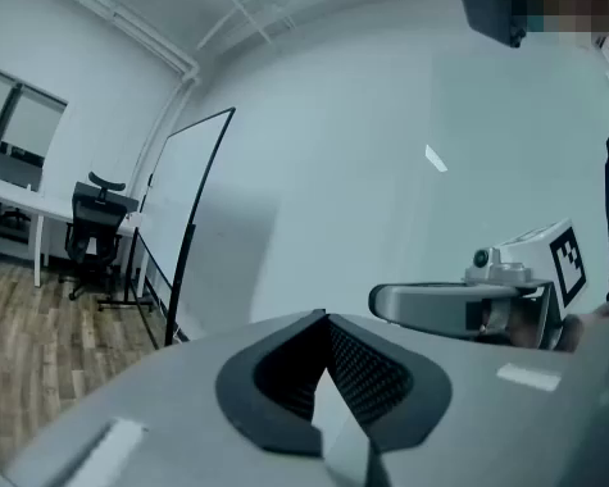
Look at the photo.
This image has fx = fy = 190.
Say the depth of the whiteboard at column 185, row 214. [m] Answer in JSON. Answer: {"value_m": 0.84}
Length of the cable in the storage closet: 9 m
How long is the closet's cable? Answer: The cable in the storage closet is 9 m long.
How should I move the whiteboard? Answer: Hold it by its frame and roll or shift it slowly so that it doesn't tip over.
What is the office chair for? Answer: It is for sitting on, usually while working at a desk.
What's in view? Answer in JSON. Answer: ["gripper jaws", "hand-held device with a black-and-white marker", "table", "whiteboard", "office chair", "desk", "wood floor", "wall", "pipes", "window"]
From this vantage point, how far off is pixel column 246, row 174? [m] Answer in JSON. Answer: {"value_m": 1.33}
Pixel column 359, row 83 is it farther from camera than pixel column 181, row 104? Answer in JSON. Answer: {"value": false}
